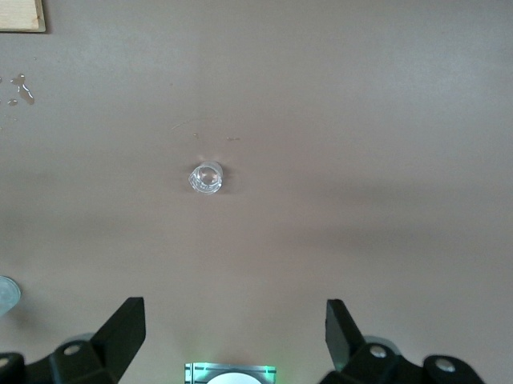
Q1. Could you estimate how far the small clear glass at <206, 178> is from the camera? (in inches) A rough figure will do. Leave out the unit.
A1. 22

